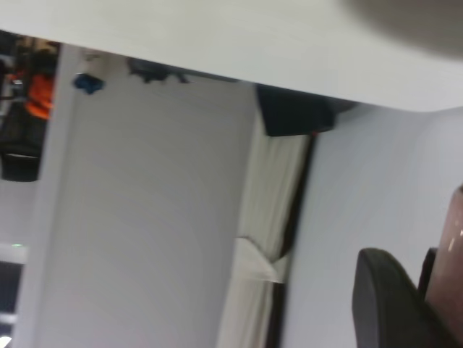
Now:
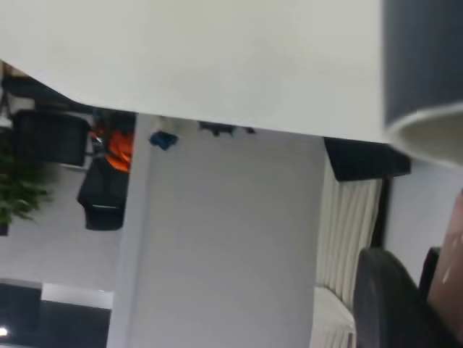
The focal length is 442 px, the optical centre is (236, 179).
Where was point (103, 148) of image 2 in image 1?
[22, 93]
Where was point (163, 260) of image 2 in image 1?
[84, 209]
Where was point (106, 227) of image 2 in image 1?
[23, 177]
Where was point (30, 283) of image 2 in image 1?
out of view
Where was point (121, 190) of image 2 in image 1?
[40, 139]
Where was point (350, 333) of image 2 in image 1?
[268, 281]
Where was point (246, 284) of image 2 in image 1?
[171, 235]
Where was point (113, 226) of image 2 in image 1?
[30, 177]
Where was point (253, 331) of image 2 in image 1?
[176, 281]
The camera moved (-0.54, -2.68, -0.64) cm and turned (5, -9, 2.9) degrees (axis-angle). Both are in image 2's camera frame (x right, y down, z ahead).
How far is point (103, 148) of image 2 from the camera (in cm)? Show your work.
Match in image 1: (22, 93)
Lens distortion: small
Corrected for the turn = (22, 93) rotated by (-5, 9, -2.9) degrees = (101, 145)
Parallax in y = 145 − 148 = -3 px, too small to triangulate
Depth ≈ 311.4 cm
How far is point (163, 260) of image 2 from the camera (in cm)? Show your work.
Match in image 1: (84, 209)
Lens distortion: small
Corrected for the turn = (84, 209) rotated by (-5, 9, -2.9) degrees = (160, 252)
Parallax in y = 252 − 260 = -8 px, too small to triangulate
Depth ≈ 135.1 cm
